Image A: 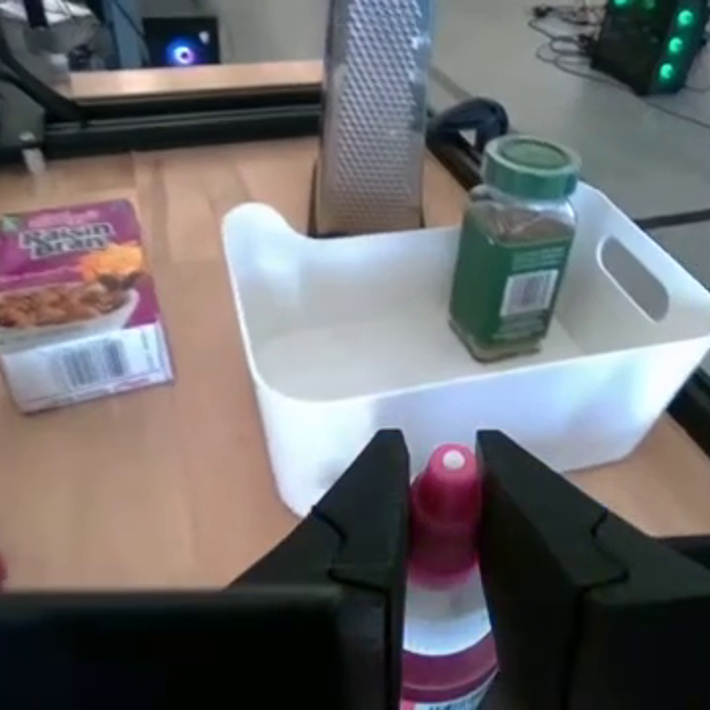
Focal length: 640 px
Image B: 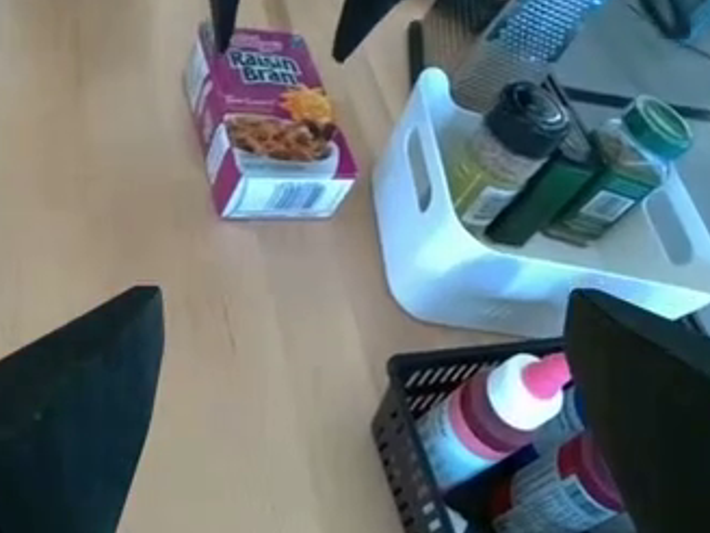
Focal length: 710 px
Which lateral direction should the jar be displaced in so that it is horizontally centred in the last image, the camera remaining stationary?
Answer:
left
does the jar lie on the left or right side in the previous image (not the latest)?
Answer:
right
